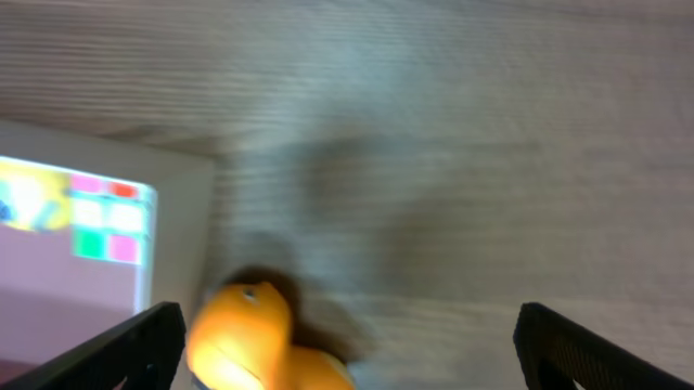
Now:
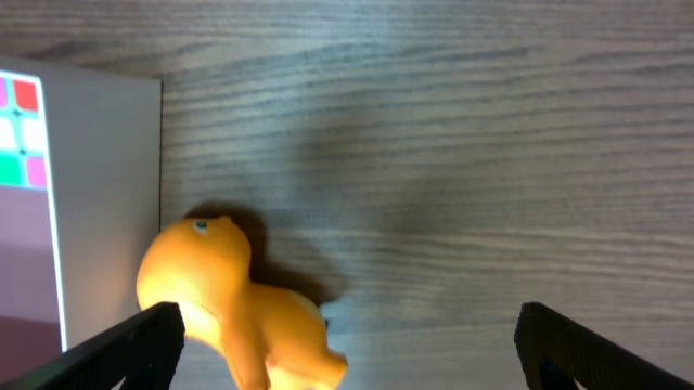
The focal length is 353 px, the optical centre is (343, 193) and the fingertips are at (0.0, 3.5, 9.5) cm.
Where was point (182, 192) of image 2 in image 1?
[228, 256]
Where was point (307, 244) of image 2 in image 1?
[337, 307]
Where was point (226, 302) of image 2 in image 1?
[269, 366]
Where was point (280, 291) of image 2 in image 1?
[313, 352]
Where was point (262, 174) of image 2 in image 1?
[299, 243]
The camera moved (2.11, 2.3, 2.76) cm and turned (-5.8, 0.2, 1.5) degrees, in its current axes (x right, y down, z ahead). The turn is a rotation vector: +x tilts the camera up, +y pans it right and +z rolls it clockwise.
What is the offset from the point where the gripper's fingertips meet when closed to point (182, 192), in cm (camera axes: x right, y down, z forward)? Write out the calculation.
Same point in image 1: (228, 256)
Lens distortion: small
With the camera's turn undone = (228, 256) rotated by (5.8, -0.2, -1.5) degrees = (229, 223)
Shift in x = 229 - 182 = 47 px
Pixels from centre = 229 - 343 = -114 px
Depth = (focal length · move right - pixels from centre · move ahead) / shift = (353 · 2.11 - (-114) · 2.76) / 47 = (744.83 - (-314.64)) / 47 = 1059.47 / 47 = 22.5 cm
Right of the camera = (x - centre x) · depth / focal length = (182 - 343) · 22.5 / 353 = -10.3 cm
Down from the camera = (y - centre y) · depth / focal length = (192 - 193) · 22.5 / 353 = -0.1 cm
Offset = (right, down, depth) - fingertips = (-10.3, -0.1, 22.5) - (0.0, 3.5, 9.5) = (-10.3, -3.6, 13.0) cm
If I closed now, would that point be between the fingertips? no
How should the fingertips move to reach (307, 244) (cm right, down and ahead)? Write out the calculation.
Same point in image 1: (337, 307)
Lens distortion: small
With the camera's turn undone = (337, 307) rotated by (5.8, -0.2, -1.5) degrees = (338, 269)
Shift in x = 338 - 307 = 31 px
Pixels from centre = 338 - 343 = -5 px
Depth = (focal length · move right - pixels from centre · move ahead) / shift = (353 · 2.11 - (-5) · 2.76) / 31 = (744.83 - (-13.8)) / 31 = 758.63 / 31 = 24.5 cm
Right of the camera = (x - centre x) · depth / focal length = (307 - 343) · 24.5 / 353 = -2.5 cm
Down from the camera = (y - centre y) · depth / focal length = (244 - 193) · 24.5 / 353 = 3.5 cm
Offset = (right, down, depth) - fingertips = (-2.5, 3.5, 24.5) - (0.0, 3.5, 9.5) = (-2.5, 0.0, 15.0) cm
If I closed now, would that point be between the fingertips? no
